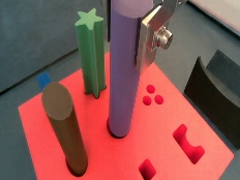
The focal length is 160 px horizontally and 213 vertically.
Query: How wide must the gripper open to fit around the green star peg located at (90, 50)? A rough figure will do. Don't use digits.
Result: Thirty-two millimetres.
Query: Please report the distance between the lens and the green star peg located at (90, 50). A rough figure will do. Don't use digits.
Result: Two hundred ten millimetres.
